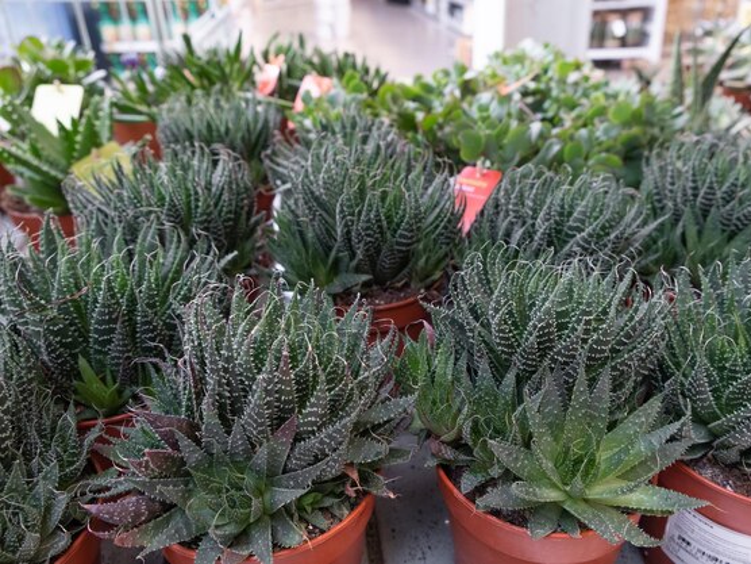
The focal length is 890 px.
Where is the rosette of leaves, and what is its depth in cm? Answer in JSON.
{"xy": [549, 395], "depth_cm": 54.1}
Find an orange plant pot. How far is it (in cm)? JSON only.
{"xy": [37, 222], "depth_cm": 92.7}
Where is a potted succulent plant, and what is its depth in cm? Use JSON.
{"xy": [364, 222], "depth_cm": 68.6}
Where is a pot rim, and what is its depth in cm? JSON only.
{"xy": [305, 545], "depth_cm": 52.4}
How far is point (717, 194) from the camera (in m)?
0.753
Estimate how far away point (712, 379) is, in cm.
57.5
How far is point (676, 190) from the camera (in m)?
0.774
